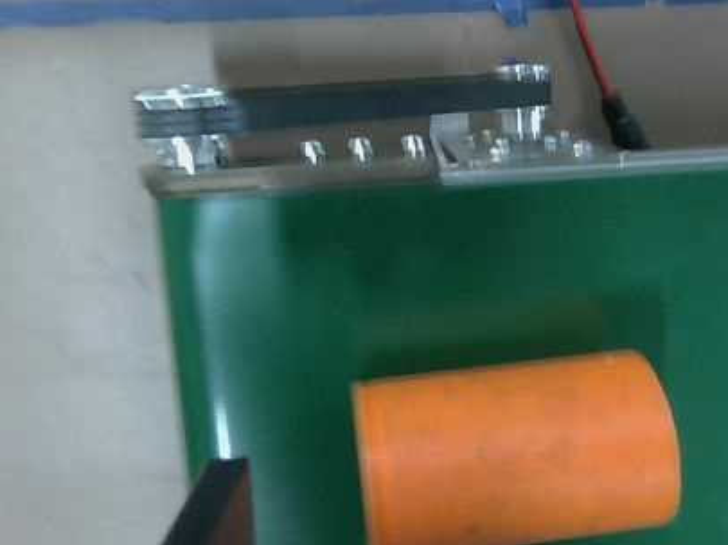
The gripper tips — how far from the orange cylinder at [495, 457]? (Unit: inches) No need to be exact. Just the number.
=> 2
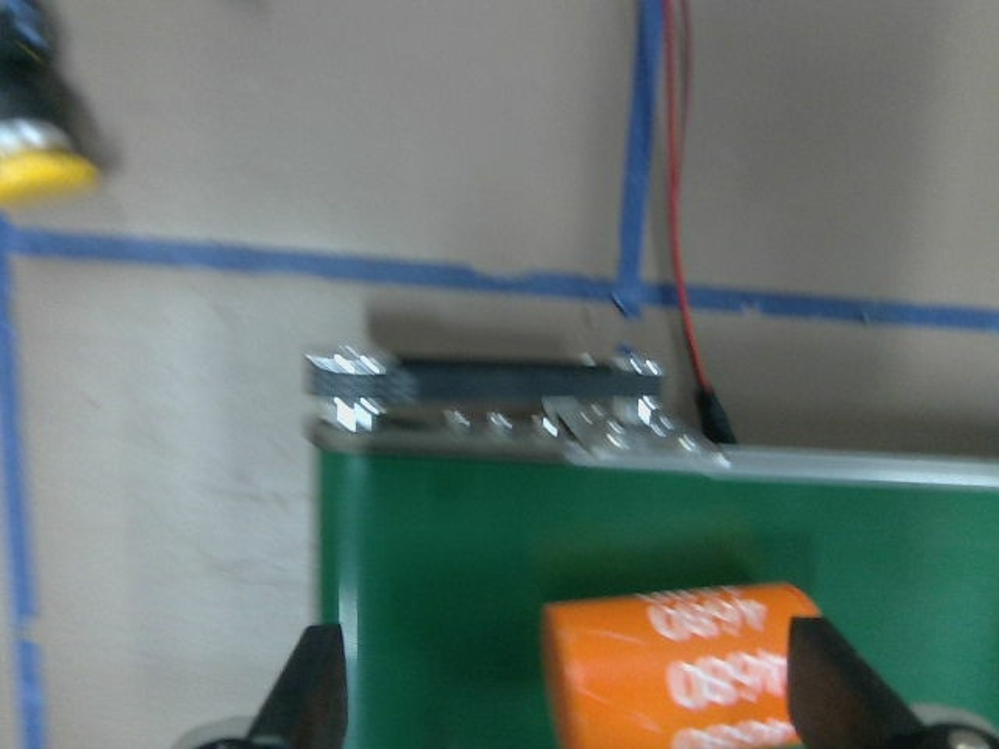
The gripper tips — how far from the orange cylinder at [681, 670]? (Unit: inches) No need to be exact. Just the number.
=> 3
